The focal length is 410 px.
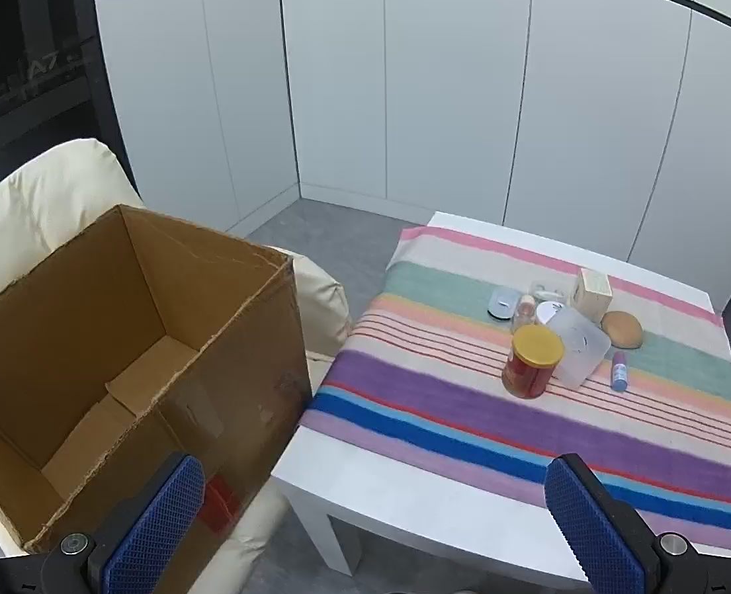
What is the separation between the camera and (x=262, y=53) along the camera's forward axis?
1.264 meters

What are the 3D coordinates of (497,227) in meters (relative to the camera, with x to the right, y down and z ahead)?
(0.229, -0.124, 0.676)

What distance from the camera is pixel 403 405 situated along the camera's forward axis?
1.339 ft

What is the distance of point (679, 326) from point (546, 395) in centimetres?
29.6

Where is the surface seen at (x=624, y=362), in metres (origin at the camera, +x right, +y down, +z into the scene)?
(0.320, 0.074, 0.423)

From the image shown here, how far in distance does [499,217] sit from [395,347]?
105.1 centimetres

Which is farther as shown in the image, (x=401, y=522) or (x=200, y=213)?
(x=200, y=213)

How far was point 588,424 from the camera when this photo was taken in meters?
0.374

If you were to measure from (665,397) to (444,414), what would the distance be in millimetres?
289

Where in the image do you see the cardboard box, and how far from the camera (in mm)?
[125,369], 483 mm

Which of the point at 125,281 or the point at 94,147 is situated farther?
the point at 94,147

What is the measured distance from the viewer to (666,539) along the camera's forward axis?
55mm

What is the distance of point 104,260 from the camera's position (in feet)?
1.357

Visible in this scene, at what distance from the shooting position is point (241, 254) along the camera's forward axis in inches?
13.99

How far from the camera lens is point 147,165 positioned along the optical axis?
103.8 cm

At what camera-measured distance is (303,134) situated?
156.1 centimetres

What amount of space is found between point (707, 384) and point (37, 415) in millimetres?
863

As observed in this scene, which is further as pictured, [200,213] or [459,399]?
[200,213]
